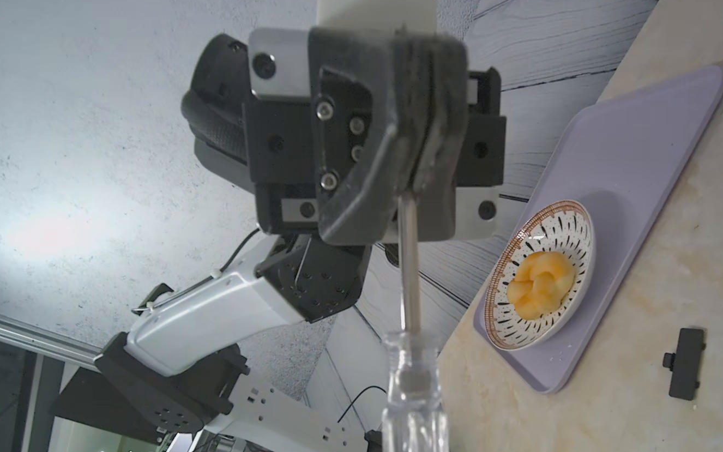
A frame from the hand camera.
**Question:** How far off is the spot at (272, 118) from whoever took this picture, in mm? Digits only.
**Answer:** 143

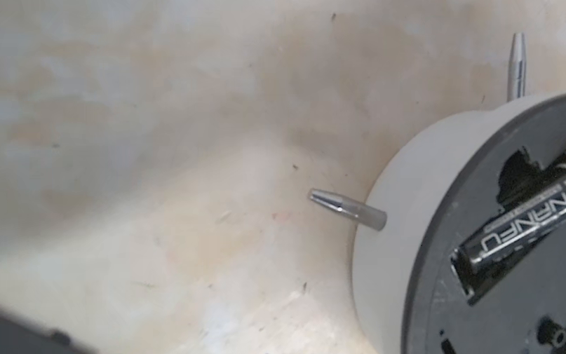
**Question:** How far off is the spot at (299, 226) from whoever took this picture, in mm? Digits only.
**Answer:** 153

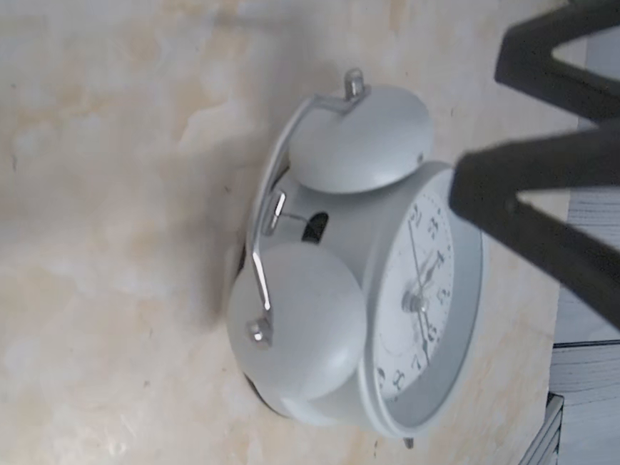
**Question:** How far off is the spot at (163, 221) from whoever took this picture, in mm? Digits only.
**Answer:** 151

